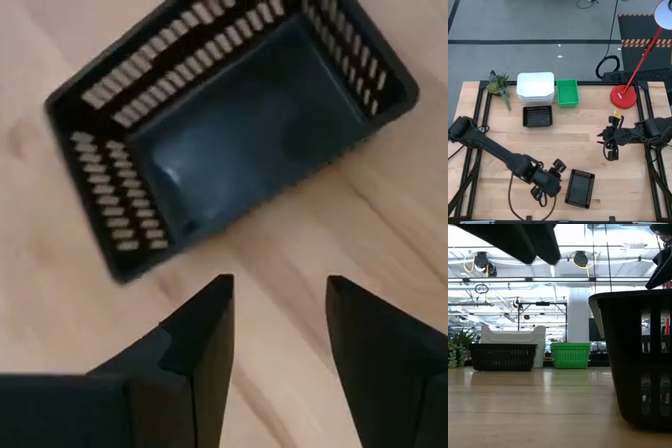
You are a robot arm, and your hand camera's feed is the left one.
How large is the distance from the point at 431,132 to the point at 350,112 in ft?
0.139

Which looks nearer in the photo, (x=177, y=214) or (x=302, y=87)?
(x=302, y=87)

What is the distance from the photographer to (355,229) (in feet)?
0.686

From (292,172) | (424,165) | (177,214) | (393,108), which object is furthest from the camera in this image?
(177,214)

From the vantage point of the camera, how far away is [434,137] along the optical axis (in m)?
0.199

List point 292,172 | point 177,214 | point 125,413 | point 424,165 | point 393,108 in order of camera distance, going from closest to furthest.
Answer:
point 125,413, point 393,108, point 424,165, point 292,172, point 177,214

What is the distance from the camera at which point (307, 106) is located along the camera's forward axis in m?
0.225

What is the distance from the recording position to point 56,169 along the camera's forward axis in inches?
11.44

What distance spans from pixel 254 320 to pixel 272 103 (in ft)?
0.408

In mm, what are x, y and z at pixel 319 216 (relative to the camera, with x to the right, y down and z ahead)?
(52, -4, 217)

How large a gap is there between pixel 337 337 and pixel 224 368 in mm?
29

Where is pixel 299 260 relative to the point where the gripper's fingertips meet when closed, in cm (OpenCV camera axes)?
(2.5, 0.0, 11.0)

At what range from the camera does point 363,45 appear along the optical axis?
6.83 inches

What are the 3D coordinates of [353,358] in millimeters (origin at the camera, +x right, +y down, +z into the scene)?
(28, 29, 85)

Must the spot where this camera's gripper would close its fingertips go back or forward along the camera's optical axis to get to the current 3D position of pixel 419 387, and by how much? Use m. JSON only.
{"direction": "back", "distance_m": 0.050}

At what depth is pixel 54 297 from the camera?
27.9 cm

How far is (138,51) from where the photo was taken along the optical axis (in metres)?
0.213

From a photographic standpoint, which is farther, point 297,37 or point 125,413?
point 297,37

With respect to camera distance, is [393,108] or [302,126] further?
[302,126]

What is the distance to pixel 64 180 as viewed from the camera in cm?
28.7

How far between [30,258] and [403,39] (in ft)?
0.902

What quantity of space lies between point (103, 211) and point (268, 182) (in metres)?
0.090

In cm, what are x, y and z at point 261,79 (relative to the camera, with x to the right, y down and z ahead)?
(2.3, -8.5, 23.7)

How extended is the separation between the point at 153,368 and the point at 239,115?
20.1cm

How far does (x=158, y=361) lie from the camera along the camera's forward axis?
0.062 meters

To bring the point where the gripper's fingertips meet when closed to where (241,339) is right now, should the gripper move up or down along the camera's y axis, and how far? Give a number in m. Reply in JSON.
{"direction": "down", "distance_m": 0.045}

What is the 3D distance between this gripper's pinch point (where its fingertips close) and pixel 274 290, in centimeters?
11.5
